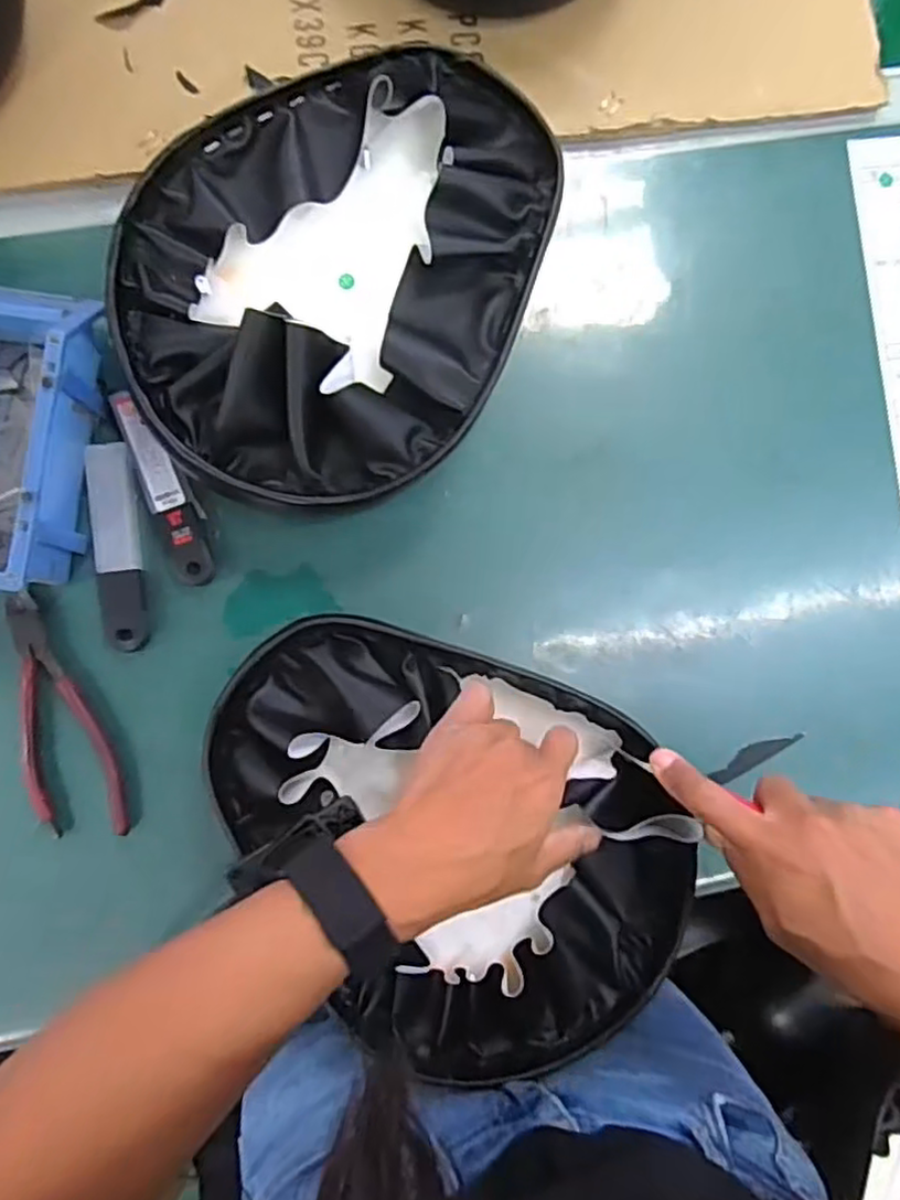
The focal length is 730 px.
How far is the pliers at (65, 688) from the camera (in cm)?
44.3
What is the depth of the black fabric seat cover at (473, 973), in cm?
39.8
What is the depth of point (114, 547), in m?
0.45
